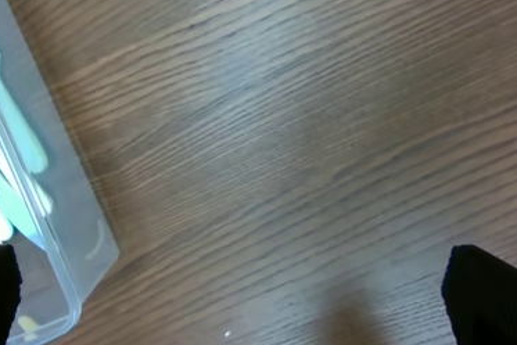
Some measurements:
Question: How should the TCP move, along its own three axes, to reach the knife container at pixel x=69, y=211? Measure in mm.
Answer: 133 mm left, 168 mm down and 237 mm forward

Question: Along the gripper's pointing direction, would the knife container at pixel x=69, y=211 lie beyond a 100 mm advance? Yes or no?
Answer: yes

